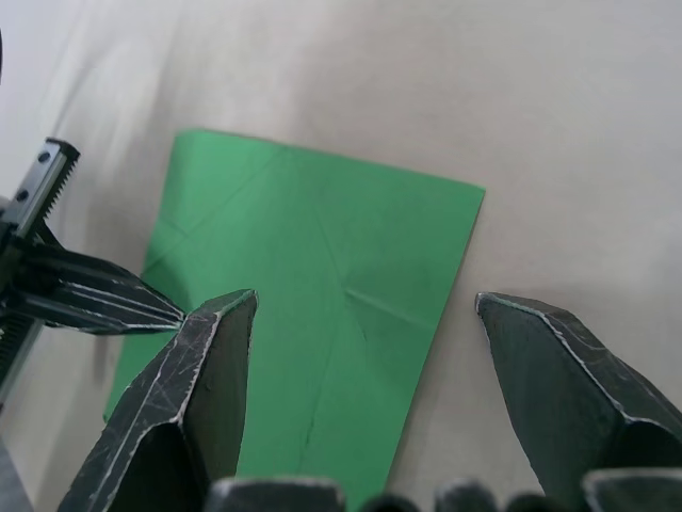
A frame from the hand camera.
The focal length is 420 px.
Tell me if point (x=125, y=322) is beyond 3.8 inches from the camera.
A. No
B. Yes
=> B.
Estimate depth: point (x=402, y=46).
A. 6 inches
B. 3 inches
=> A.
What is the direct line distance between point (x=607, y=398) and point (x=272, y=143)?
A. 22 inches
B. 43 inches
C. 6 inches
D. 11 inches
=> C.
